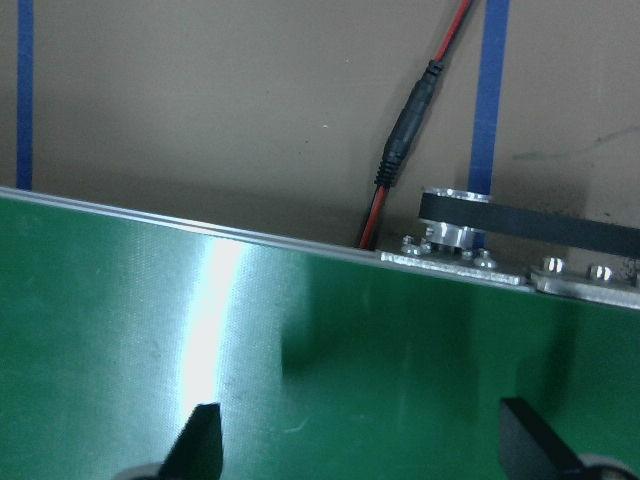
depth reading for the spot at (x=1, y=319) - 0.193 metres.
depth at the spot at (x=376, y=267) - 0.157 metres.
distance to the spot at (x=203, y=185) minus distance to the spot at (x=315, y=246) - 0.071 metres.
the spot at (x=579, y=265) distance to camera - 0.206 metres.
distance from camera to the spot at (x=192, y=243) - 0.170 metres.
depth to the spot at (x=406, y=52) - 0.214 metres.
the spot at (x=579, y=265) to the spot at (x=1, y=319) straight line - 0.251 metres.
